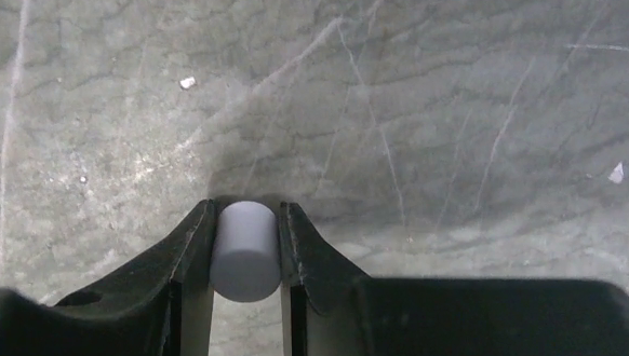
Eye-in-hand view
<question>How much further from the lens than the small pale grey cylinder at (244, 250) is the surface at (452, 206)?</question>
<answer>by 1.3 inches</answer>
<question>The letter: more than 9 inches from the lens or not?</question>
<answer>I can't spot any letter.</answer>
